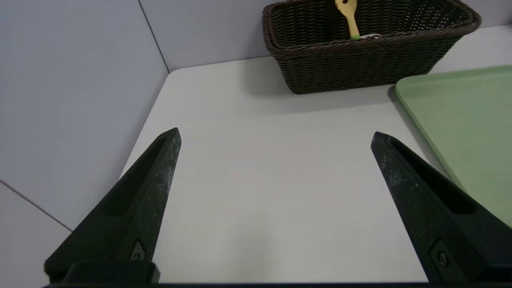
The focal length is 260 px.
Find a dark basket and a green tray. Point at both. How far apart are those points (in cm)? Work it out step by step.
Dark basket: pixel (328, 62), depth ≈ 38.1 cm
Green tray: pixel (457, 102), depth ≈ 37.2 cm
Offset across the image ≈ 19.7 cm
Depth offset = 38.1 - 37.2 = 0.9 cm
Distance = √(offset across the image² + depth offset²) = √(19.7² + 0.9²) = 19.7 cm
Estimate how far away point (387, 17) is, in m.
0.493
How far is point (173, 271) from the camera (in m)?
0.265
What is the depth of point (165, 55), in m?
0.569
